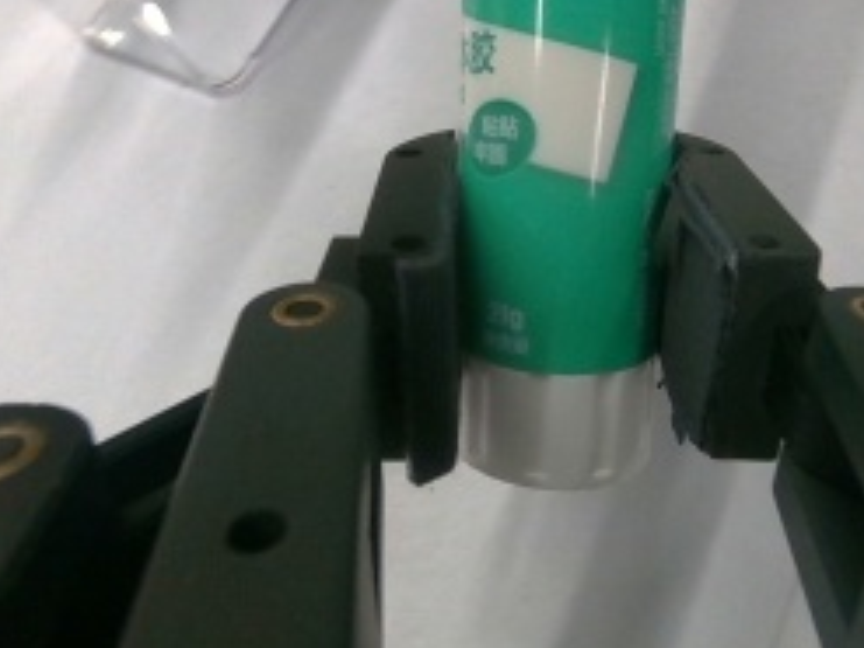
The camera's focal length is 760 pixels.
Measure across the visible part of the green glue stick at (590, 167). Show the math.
Physical span ≈ 2.2 cm
Opposite edges: (458, 160), (664, 171)
Span in pixels = √((664 − 458)² + (171 − 160)²) = 206 px
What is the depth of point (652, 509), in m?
0.128
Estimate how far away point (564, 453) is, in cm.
8.0
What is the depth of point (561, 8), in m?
0.072
